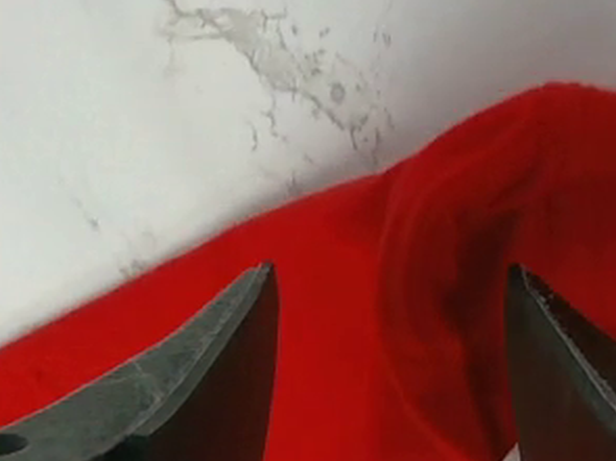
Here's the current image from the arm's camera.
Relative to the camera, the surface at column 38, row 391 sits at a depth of 11 inches.
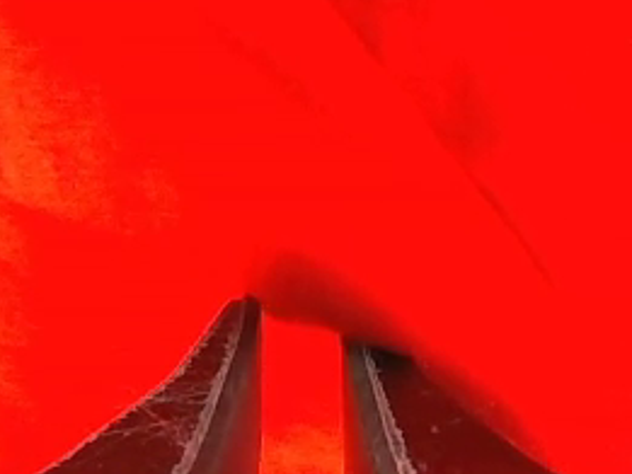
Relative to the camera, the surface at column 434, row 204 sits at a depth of 6 inches.
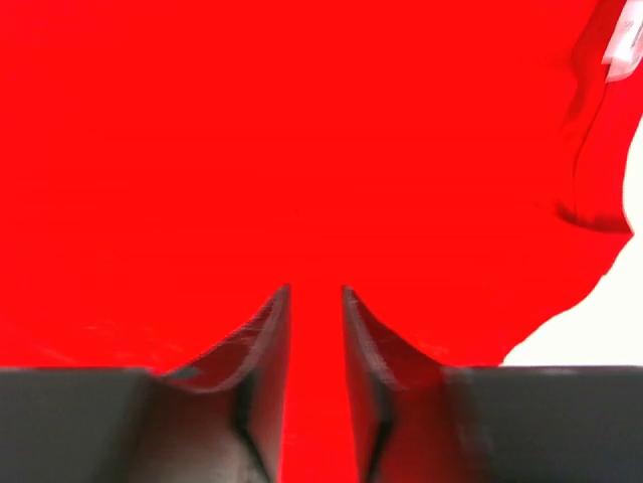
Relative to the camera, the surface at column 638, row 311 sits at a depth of 9 inches.
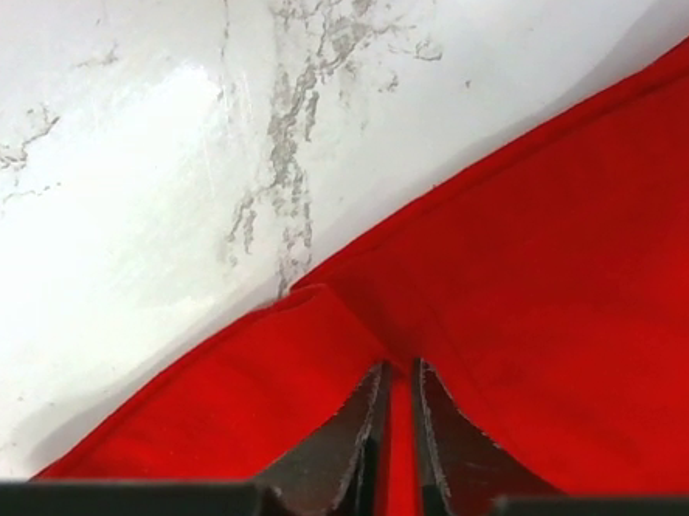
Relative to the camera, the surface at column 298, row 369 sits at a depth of 6 inches.
